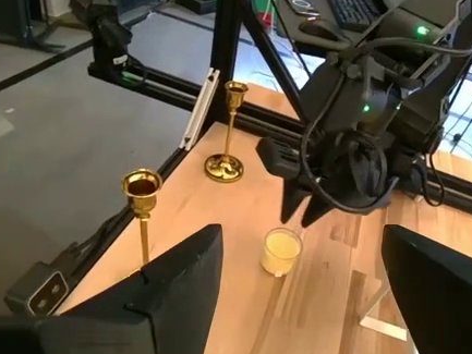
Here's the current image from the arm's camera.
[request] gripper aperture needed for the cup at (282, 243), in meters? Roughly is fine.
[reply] 0.05 meters
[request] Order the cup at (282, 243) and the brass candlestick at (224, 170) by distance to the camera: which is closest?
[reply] the cup
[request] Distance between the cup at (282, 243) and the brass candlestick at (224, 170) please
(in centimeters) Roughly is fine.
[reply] 18 centimeters
